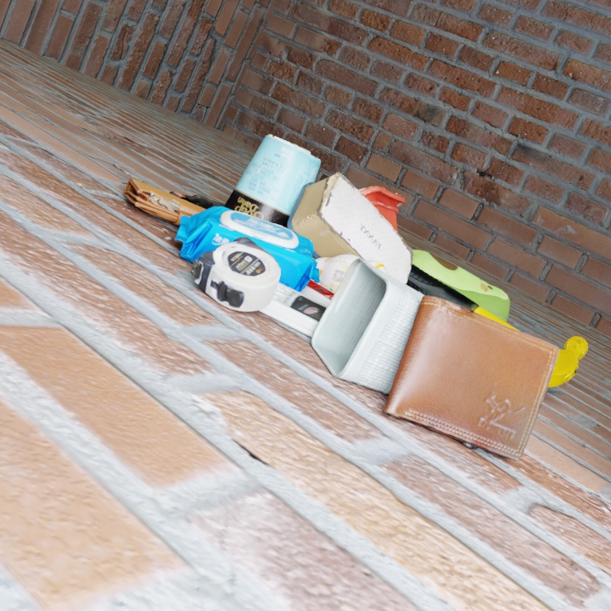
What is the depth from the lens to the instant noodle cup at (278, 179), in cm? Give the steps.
Edges: (296, 144), (254, 216)
Actual span parallel to the image plane ≈ 10.7 cm
Span in the image = √((296 − 254)² + (216 − 144)²) = 83 px
Focal length ≈ 780 px
Distance from the camera = focal length × actual span / span in the image = 780 × 10.7 / 83 = 100.6 cm
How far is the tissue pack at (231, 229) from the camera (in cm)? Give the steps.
Edges: (176, 232), (318, 271)
Actual span parallel to the image plane ≈ 15.5 cm
Span in the image = √((318 − 176)² + (271 − 232)²) = 147 px
Distance from the camera = focal length × actual span / span in the image = 780 × 15.5 / 147 = 82.2 cm
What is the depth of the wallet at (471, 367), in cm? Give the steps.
Edges: (403, 350), (542, 402)
Actual span parallel to the image plane ≈ 11.7 cm
Span in the image = √((542 − 403)² + (402 − 350)²) = 148 px
Distance from the camera = focal length × actual span / span in the image = 780 × 11.7 / 148 = 61.7 cm
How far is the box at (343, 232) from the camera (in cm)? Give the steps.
Edges: (306, 186), (405, 283)
Actual span parallel to the image plane ≈ 17.4 cm
Span in the image = √((405 − 306)² + (283 − 186)²) = 139 px
Distance from the camera = focal length × actual span / span in the image = 780 × 17.4 / 139 = 97.6 cm
